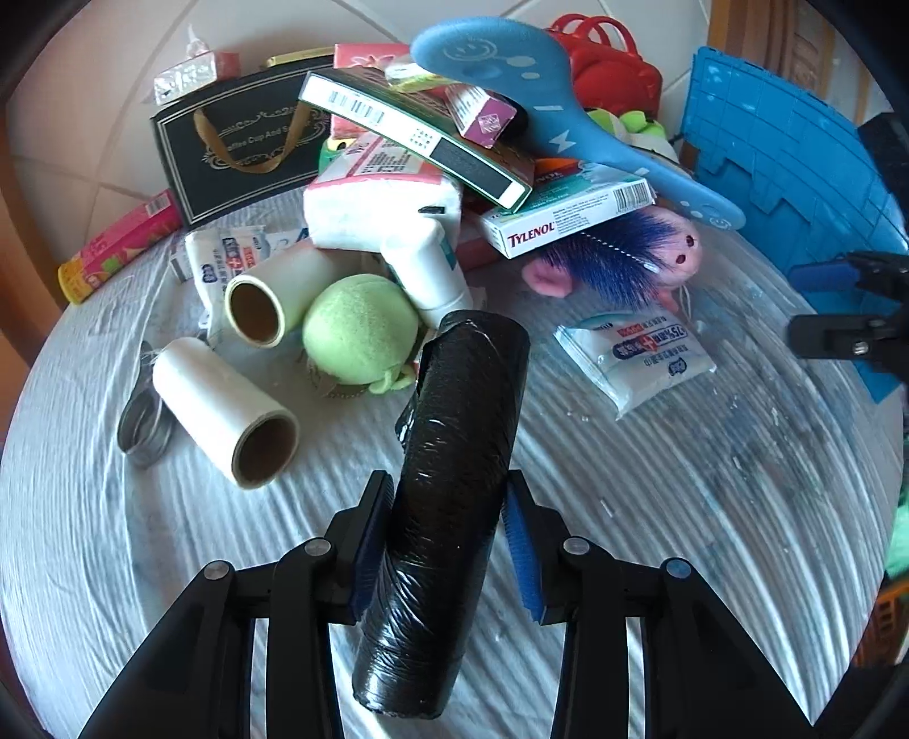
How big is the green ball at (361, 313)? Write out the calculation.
Physical size ≈ 6.1 cm
Opposite edges: (354, 384), (366, 274)
Size in pixels = √((366 - 354)² + (384 - 274)²) = 111 px
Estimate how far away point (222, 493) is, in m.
0.161
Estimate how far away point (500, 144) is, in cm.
17.5
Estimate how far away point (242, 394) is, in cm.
15.2
